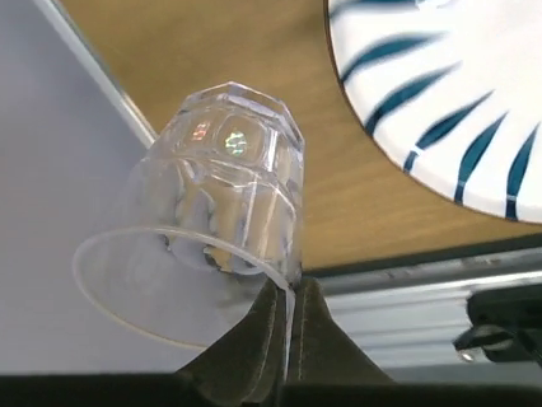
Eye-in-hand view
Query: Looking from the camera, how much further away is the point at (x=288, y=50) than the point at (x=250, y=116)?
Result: 3.4 inches
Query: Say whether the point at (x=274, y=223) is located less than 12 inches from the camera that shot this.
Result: yes
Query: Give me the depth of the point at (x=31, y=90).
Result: 11.9 inches
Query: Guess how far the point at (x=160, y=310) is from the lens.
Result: 6.0 inches
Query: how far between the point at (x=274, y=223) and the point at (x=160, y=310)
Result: 1.8 inches
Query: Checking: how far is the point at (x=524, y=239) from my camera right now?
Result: 11.1 inches
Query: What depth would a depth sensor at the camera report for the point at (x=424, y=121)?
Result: 8.9 inches
